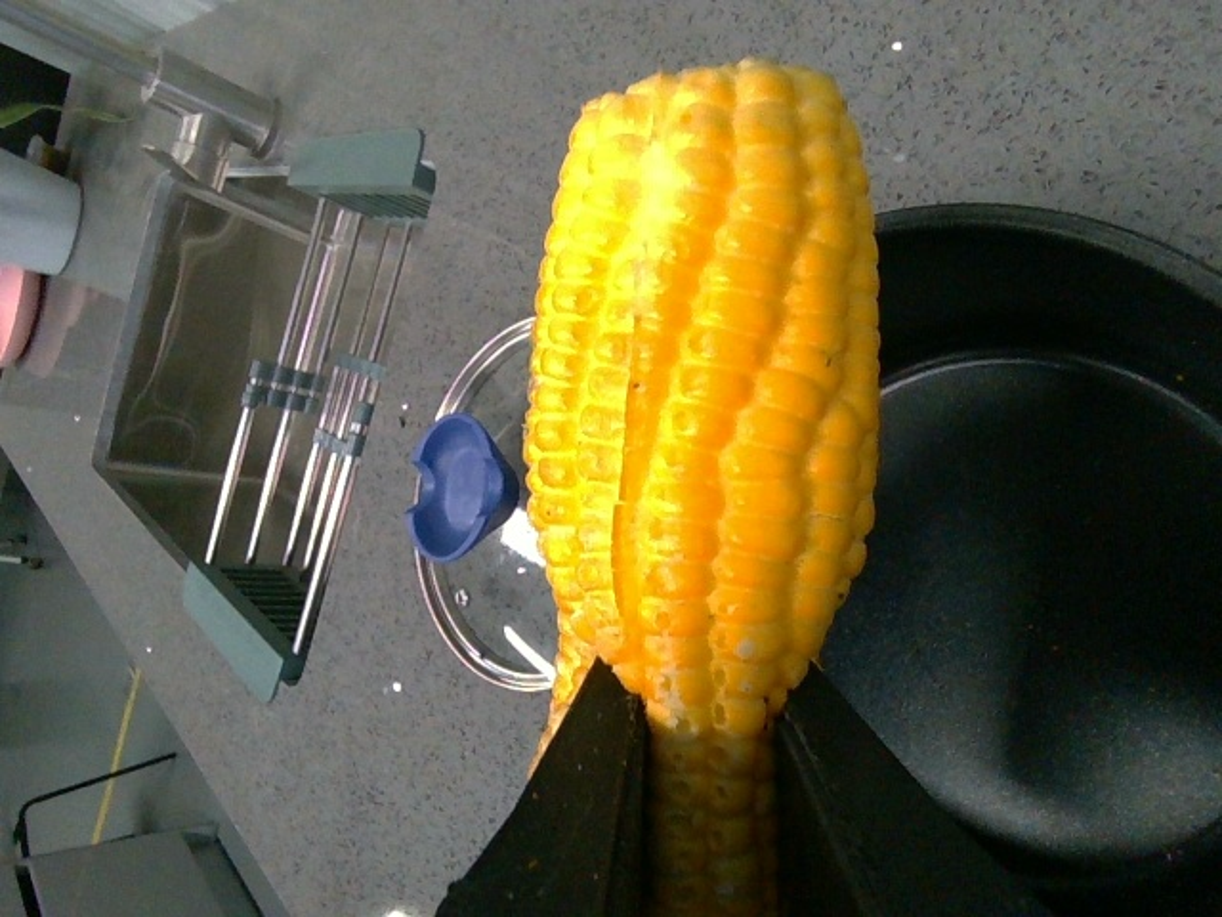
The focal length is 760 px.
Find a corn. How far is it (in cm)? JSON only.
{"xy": [701, 421], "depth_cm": 7.8}
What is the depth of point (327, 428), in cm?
52.6
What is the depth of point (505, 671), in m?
0.34
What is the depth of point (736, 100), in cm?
8.4
